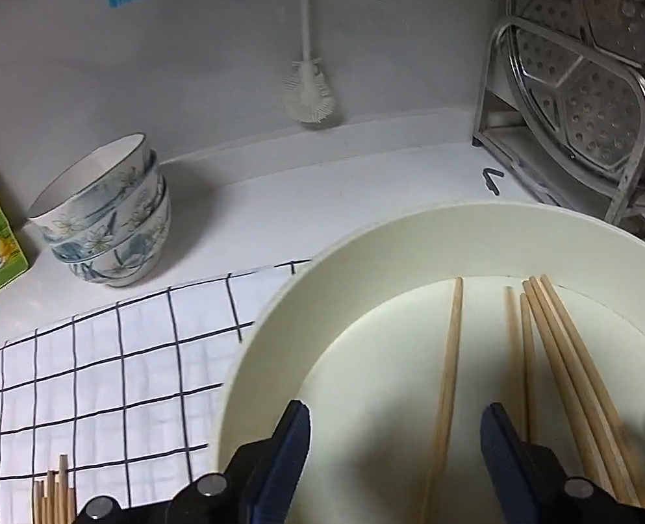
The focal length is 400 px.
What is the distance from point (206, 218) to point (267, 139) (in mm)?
101

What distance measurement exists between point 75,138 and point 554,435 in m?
0.473

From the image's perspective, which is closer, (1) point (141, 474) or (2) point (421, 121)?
(1) point (141, 474)

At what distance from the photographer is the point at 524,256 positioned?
9.36 inches

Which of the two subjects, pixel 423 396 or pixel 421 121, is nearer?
pixel 423 396

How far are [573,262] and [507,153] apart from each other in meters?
0.198

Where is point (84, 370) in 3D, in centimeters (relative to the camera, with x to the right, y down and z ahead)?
(-18.8, 7.5, 26.0)

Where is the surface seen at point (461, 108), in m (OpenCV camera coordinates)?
(0.153, -0.183, 0.419)

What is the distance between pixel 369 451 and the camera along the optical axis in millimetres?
184

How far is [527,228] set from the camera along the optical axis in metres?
0.227

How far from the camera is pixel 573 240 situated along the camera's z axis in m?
0.219

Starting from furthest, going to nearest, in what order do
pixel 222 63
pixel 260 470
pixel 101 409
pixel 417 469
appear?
pixel 222 63, pixel 101 409, pixel 417 469, pixel 260 470

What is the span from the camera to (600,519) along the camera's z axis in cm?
4.9

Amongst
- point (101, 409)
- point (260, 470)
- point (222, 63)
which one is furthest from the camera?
point (222, 63)

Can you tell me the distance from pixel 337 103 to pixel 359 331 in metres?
0.259

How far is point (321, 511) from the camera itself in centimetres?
16.4

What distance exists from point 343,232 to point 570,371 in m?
0.214

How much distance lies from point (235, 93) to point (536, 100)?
28.9cm

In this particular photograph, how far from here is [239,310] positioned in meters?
0.274

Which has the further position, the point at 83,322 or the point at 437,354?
the point at 83,322

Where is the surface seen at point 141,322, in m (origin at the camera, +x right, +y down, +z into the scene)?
(-0.137, 0.041, 0.275)

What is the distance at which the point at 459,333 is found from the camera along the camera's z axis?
225 mm

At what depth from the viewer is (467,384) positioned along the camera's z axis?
0.662ft
